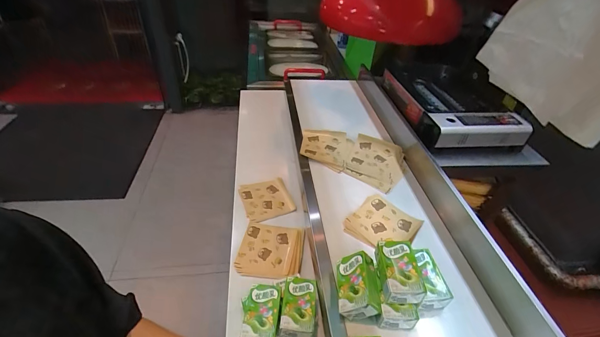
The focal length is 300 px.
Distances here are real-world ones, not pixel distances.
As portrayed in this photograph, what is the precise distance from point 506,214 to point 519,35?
1.43m

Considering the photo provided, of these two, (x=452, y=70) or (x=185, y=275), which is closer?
(x=452, y=70)

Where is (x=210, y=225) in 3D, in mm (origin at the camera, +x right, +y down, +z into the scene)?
(-605, 386, 1997)

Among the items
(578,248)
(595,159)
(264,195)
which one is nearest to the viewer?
(264,195)

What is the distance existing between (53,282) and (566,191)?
1.92 m

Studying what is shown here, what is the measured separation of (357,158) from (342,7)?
1.414 feet

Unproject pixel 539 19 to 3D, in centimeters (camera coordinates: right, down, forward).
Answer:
(34.0, -21.2, 42.2)

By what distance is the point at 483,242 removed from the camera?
0.87 meters

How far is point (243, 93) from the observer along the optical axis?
146.7 cm

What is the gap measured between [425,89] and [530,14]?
2.715 ft

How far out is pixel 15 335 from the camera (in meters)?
0.18

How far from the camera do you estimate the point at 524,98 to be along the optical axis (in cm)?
42.4

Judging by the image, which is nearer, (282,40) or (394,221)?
(394,221)

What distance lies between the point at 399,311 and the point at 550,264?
54.39 inches

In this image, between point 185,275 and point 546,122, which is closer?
point 546,122

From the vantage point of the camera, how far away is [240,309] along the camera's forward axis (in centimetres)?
66.7

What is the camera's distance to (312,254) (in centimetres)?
79.0

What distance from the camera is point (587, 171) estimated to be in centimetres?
136.3

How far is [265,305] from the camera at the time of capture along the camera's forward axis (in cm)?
59.1

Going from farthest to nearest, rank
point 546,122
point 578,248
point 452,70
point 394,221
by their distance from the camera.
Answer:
1. point 578,248
2. point 452,70
3. point 394,221
4. point 546,122

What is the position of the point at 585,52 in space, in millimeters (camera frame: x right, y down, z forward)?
(343, -140, 356)

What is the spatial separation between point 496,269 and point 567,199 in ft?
3.21

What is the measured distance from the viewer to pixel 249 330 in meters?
0.55
